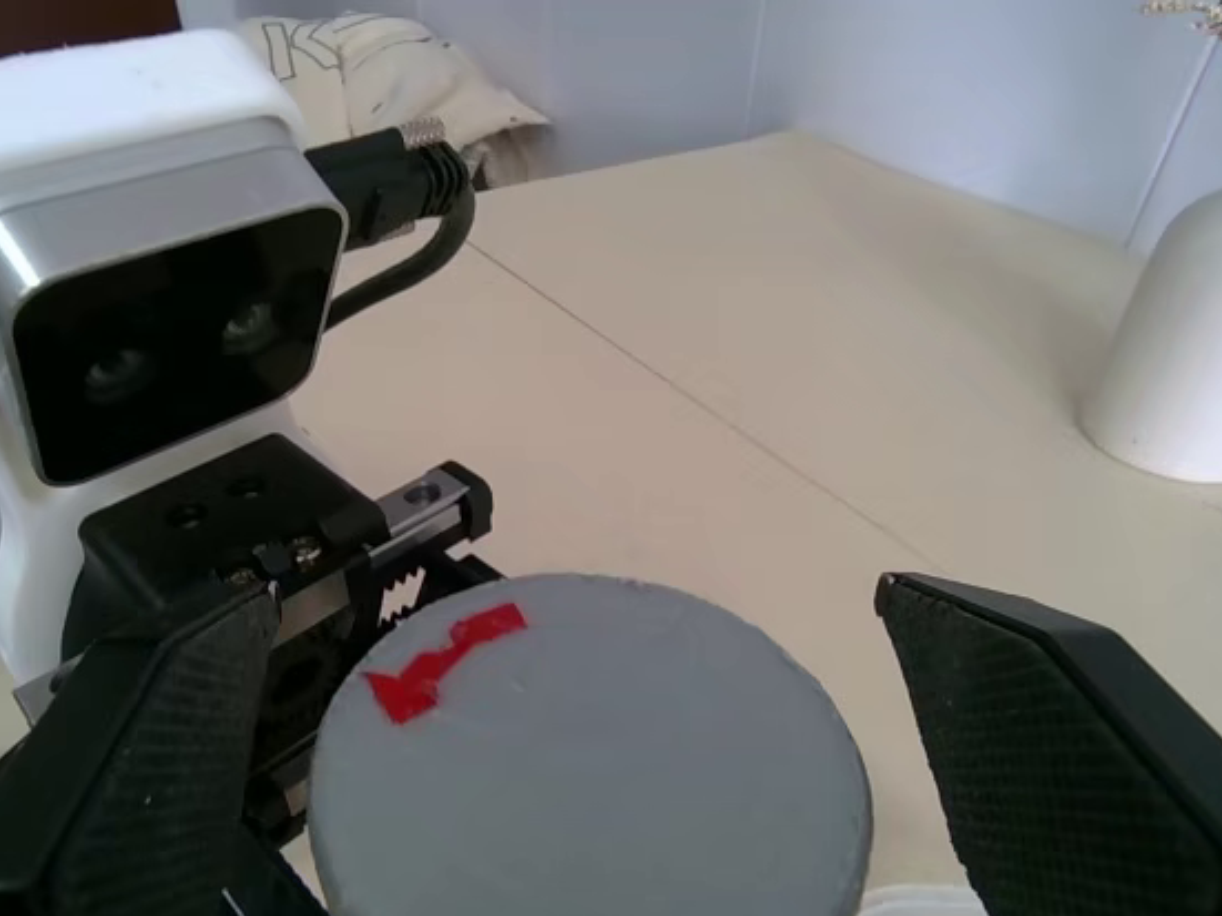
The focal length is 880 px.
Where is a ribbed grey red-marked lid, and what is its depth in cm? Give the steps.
Location: (595, 810)
Edges: (311, 819), (870, 819)
Apparent size = 870 - 311 = 559 px
Real size ≈ 4.4 cm
Distance from the camera = focal length × real size / apparent size = 880 × 4.4 / 559 = 6.9 cm
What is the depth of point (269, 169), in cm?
9.9
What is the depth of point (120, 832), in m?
0.061
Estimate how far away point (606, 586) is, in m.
0.086
